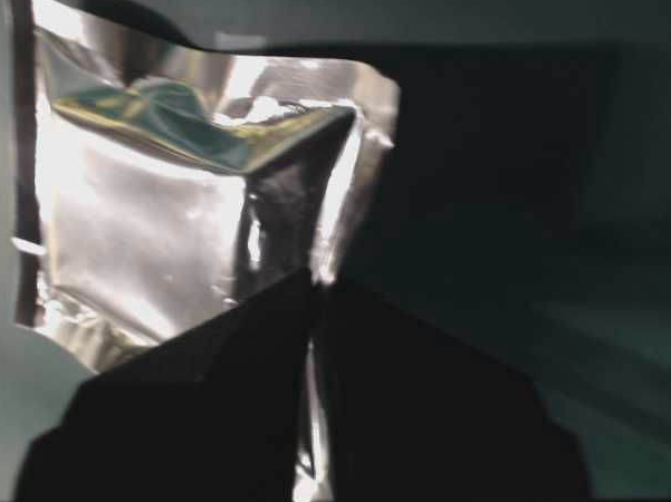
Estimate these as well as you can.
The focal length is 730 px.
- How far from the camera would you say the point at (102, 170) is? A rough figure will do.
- ~212 millimeters
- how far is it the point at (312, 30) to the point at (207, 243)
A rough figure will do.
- ~60 millimeters
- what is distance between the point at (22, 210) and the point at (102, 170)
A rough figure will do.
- ~68 millimeters
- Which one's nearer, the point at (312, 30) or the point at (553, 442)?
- the point at (553, 442)
